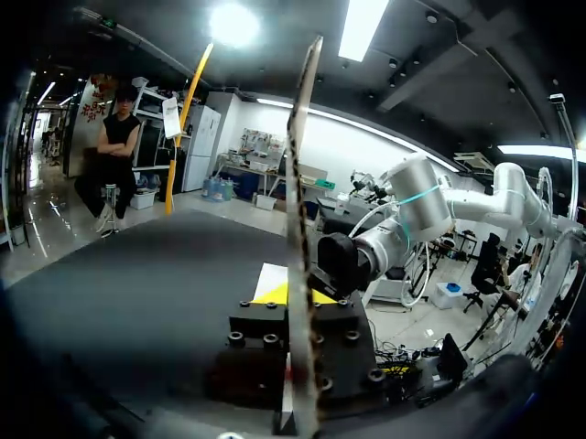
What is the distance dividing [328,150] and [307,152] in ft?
1.768

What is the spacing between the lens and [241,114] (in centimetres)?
462.5

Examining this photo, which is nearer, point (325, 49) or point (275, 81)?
point (325, 49)

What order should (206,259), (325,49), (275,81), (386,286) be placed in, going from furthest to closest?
(275,81) > (325,49) > (386,286) > (206,259)

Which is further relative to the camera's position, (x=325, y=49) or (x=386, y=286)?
(x=325, y=49)

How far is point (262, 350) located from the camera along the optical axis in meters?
0.062

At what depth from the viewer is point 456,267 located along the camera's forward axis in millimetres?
3527

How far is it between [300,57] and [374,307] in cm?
412.6

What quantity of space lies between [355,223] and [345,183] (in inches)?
144.17

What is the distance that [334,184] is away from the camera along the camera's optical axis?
4.498 metres

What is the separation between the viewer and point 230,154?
4.424 m

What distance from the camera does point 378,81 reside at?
117.77 inches

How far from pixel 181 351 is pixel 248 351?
0.230m

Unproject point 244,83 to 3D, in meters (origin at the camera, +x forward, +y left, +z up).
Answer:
(4.191, 1.355, 3.514)

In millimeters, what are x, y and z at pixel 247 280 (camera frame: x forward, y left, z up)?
(411, 106, -149)

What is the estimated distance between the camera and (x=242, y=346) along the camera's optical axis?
63 millimetres

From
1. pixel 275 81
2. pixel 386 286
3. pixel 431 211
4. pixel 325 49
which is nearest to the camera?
pixel 431 211

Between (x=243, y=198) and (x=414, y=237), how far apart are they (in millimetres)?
4463

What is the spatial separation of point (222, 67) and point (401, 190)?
15.999 ft

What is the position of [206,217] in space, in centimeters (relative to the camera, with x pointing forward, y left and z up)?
(70.2, 34.4, -1.0)

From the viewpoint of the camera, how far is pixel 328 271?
12.21 inches

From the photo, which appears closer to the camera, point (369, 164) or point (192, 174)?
point (192, 174)

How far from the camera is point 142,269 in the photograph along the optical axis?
30.4cm
